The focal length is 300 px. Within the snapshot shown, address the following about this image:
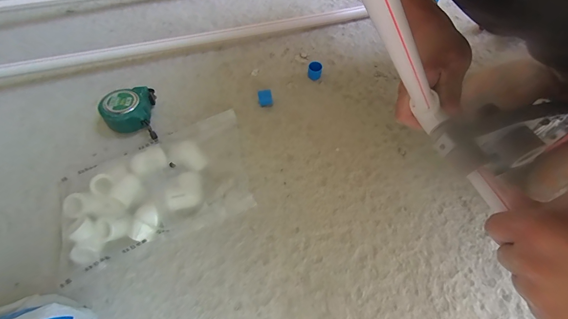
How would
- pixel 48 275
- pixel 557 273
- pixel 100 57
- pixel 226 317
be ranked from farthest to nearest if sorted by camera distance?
1. pixel 100 57
2. pixel 48 275
3. pixel 226 317
4. pixel 557 273

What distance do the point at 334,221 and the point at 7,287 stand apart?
38.6 centimetres

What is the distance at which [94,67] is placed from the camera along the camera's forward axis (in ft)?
1.680

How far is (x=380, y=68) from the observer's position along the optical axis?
19.73 inches

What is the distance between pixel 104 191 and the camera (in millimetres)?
381

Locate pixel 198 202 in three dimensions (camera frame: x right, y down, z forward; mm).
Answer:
(-106, 53, 386)

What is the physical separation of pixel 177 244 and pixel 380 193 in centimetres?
26.6

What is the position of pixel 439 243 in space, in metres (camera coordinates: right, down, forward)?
(0.193, 0.103, 0.360)

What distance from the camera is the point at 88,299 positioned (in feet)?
1.183

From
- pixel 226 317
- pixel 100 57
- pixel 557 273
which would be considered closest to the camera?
pixel 557 273

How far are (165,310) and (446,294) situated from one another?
1.027 ft

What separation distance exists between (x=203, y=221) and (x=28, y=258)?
218 millimetres

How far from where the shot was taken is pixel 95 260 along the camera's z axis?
0.355 meters

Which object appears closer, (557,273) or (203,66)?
(557,273)

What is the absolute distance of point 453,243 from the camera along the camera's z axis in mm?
359

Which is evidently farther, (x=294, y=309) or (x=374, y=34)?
(x=374, y=34)

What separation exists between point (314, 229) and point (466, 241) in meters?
0.188

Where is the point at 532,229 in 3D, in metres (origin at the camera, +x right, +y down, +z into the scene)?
(0.182, 0.051, 0.208)

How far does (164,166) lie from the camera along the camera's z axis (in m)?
0.392

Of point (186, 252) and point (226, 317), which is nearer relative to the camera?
point (226, 317)

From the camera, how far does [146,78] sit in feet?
1.664

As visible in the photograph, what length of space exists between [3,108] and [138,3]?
29.4cm

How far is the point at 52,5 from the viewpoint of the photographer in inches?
22.40
